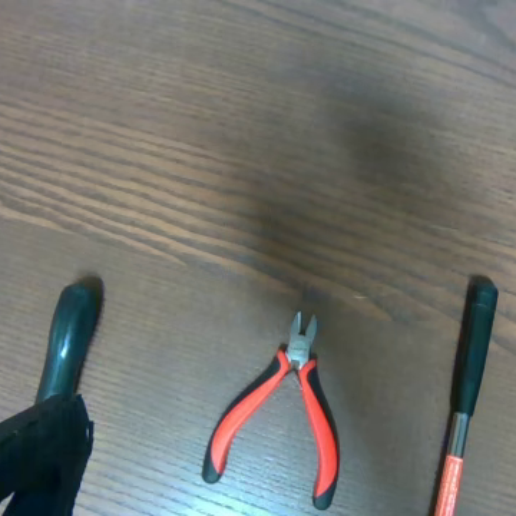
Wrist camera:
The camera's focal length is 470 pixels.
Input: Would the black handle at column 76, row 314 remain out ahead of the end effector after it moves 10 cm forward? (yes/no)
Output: yes
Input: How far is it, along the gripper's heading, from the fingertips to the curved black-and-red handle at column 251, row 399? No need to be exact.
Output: 13 cm
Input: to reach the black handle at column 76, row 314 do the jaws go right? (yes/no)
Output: no
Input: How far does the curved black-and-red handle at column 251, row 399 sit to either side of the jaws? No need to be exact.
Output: left: 4 cm
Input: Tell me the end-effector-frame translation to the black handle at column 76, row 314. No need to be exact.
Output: left: 14 cm, down: 7 cm and forward: 15 cm
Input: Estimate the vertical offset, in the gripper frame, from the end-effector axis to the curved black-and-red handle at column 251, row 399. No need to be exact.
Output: down: 12 cm
